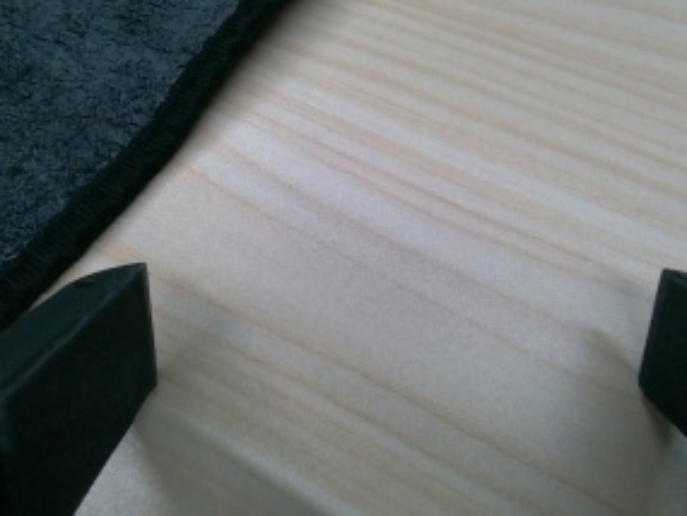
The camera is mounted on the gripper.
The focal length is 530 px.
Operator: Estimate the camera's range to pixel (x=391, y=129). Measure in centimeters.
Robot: Approximately 13 centimeters
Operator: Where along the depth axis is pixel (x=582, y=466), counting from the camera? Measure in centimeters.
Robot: Approximately 9 centimeters
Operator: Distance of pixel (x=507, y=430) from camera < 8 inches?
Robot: Yep
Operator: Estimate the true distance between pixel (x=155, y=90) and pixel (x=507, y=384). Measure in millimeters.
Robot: Approximately 106 millimeters
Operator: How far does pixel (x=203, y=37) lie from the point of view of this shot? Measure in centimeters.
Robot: Approximately 13 centimeters
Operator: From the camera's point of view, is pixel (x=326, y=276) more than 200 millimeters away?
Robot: Nope
